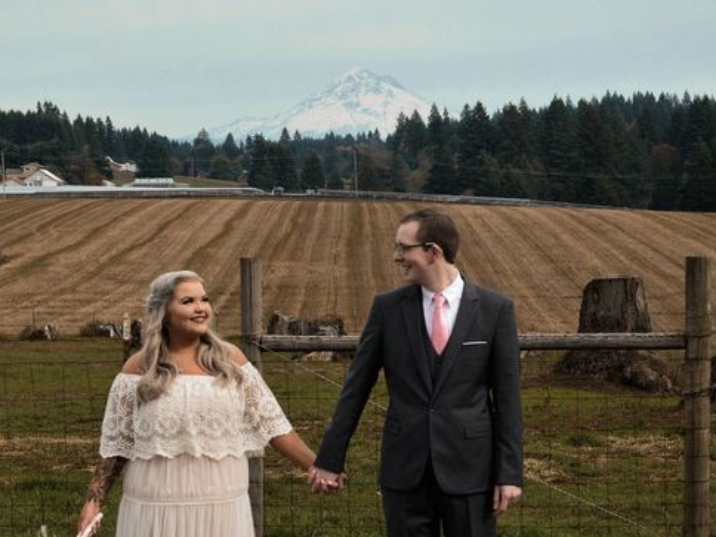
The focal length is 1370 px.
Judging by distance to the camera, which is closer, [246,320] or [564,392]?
[246,320]

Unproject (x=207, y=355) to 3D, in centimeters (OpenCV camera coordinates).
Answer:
(-65, 38, 593)

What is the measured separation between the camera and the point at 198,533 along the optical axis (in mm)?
5762

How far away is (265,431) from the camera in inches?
239

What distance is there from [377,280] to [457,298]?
135 ft

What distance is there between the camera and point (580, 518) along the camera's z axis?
36.4ft

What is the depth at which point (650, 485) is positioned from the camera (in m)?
12.9

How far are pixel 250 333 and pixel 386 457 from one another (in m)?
3.13

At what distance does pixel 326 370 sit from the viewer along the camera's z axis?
24.1 metres

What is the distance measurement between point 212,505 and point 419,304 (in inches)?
50.3

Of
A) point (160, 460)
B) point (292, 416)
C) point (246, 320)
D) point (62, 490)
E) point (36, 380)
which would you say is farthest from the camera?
point (36, 380)

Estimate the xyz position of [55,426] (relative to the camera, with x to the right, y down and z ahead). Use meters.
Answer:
(-3.72, 1.94, 16.68)

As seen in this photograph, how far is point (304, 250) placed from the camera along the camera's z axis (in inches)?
2149

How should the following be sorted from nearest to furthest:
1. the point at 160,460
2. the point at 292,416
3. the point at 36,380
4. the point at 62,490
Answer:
the point at 160,460 → the point at 62,490 → the point at 292,416 → the point at 36,380

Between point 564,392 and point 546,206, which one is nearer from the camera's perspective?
point 564,392

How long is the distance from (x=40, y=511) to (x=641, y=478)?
5710 millimetres

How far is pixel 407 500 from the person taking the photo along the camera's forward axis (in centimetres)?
610

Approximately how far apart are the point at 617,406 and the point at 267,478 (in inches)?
281

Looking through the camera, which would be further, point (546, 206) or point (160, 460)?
point (546, 206)

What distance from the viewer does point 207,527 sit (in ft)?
19.0

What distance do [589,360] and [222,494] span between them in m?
17.0

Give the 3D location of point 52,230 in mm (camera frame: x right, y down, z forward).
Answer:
(-13804, -1748, 61565)

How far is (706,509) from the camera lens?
920 centimetres
